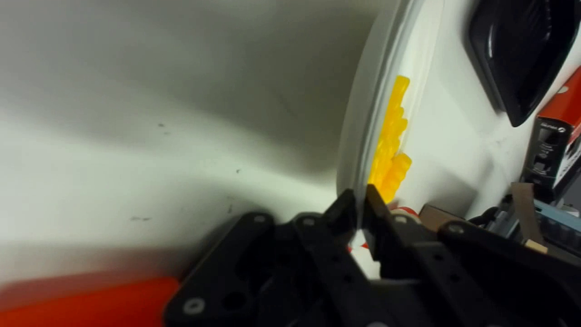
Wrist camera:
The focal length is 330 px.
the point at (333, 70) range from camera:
22.9cm
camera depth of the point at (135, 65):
15.2cm
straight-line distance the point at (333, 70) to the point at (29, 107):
16.9cm
